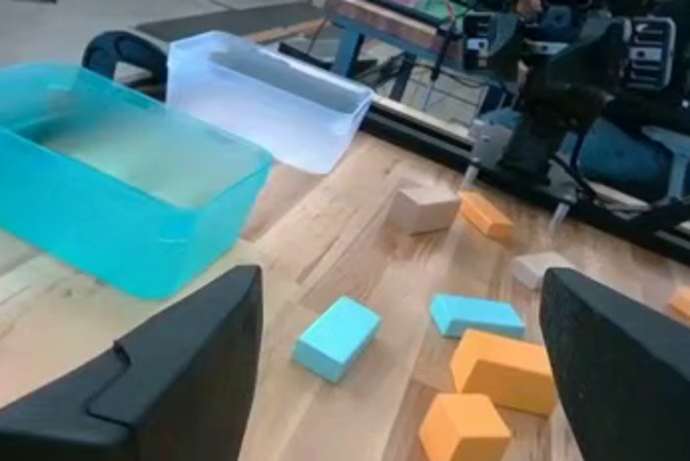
- Pick the item nearer the photo's right edge: the orange cube located at column 463, row 434 or the teal block located at column 332, row 344?
= the orange cube
- To stop the teal block located at column 332, row 344 from being pushed sideways into the orange cube located at column 463, row 434, which side of the teal block located at column 332, row 344 should a stopper go on, right or left, as the camera sees it?
= right
